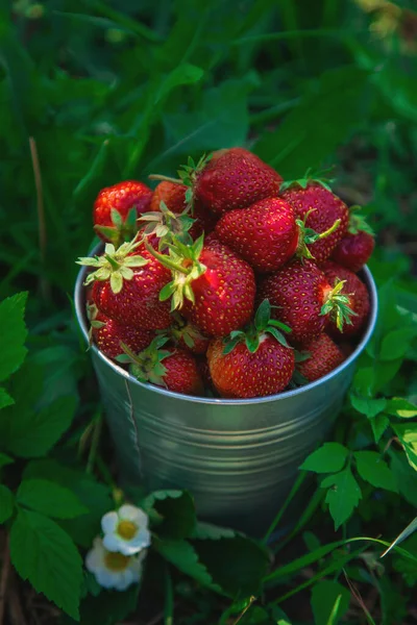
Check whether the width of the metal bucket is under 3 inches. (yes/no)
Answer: No
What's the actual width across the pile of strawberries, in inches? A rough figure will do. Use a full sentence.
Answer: The span of the pile of strawberries from edge to edge is 4 inches.
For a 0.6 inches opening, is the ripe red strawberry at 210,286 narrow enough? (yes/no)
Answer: No
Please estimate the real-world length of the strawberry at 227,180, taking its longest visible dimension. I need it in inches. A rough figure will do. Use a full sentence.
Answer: At full length, the strawberry at 227,180 measures close to 2 inches.
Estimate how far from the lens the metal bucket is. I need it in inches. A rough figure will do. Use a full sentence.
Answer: The metal bucket appears at a camera distance of 16 inches.
